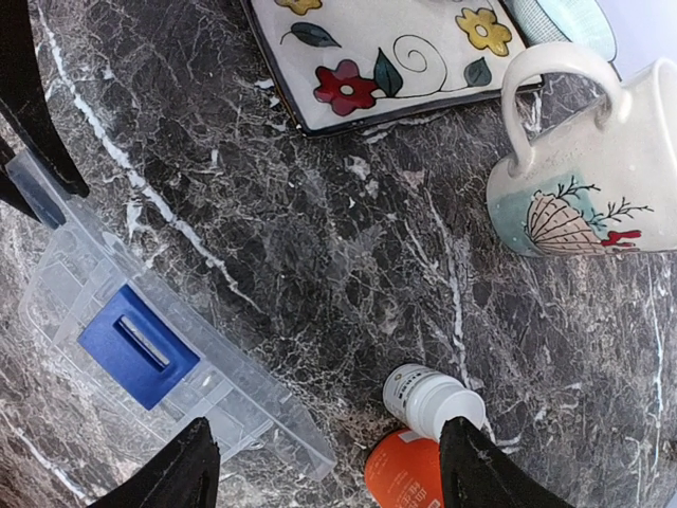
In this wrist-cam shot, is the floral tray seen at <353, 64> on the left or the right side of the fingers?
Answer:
Right.
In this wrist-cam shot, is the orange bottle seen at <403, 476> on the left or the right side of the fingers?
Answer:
Right.
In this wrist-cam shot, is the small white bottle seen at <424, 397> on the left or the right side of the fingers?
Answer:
Right.
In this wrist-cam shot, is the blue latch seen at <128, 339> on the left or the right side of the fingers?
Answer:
Left.
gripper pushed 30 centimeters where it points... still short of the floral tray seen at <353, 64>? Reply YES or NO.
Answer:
NO.
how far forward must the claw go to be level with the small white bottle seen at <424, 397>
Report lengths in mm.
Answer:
52 millimeters.
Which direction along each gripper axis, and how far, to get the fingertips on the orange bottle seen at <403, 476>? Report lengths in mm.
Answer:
Right: 36 millimeters, then down: 77 millimeters, then forward: 29 millimeters.
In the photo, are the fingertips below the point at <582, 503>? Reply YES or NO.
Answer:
NO.
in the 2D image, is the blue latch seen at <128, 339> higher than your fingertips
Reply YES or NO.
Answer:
YES.
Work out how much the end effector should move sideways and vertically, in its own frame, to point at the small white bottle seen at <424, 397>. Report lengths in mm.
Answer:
Right: 45 millimeters, then down: 42 millimeters.
